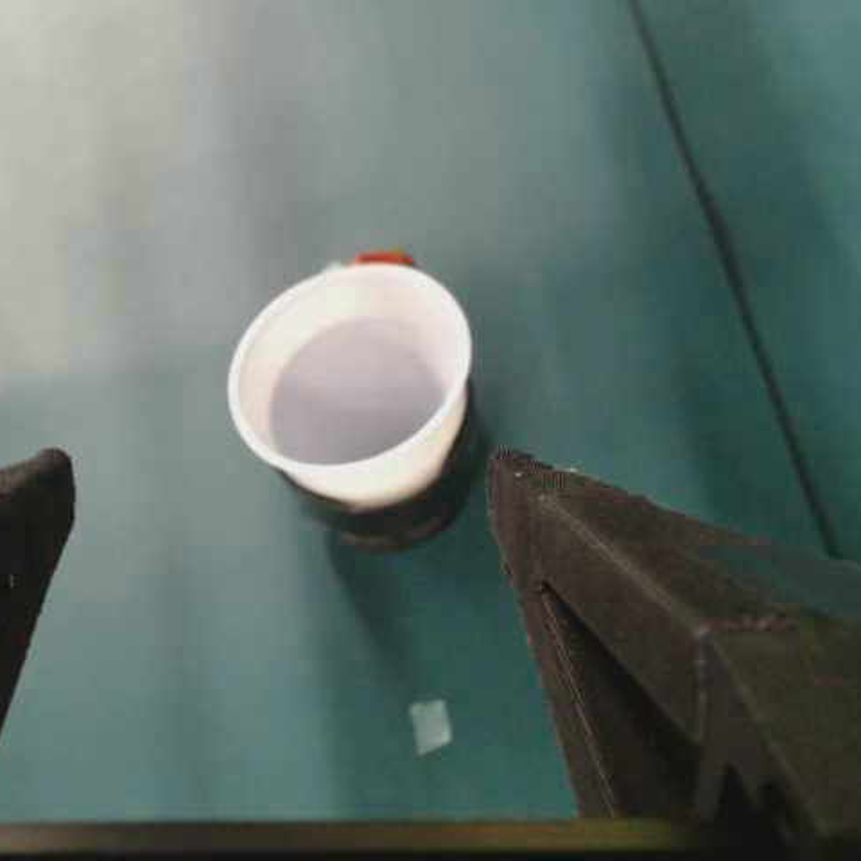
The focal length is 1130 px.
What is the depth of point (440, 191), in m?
0.480
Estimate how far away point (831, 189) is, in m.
0.448
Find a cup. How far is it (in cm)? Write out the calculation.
Position in the image: (347, 390)
Edge pixels: (274, 298), (448, 467)
Apparent size = √((448 − 274)² + (467 − 298)²) = 243 px
Real size ≈ 8.0 cm
Distance from the camera = focal length × real size / apparent size = 1130 × 8.0 / 243 = 37.2 cm
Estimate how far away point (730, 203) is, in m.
0.454
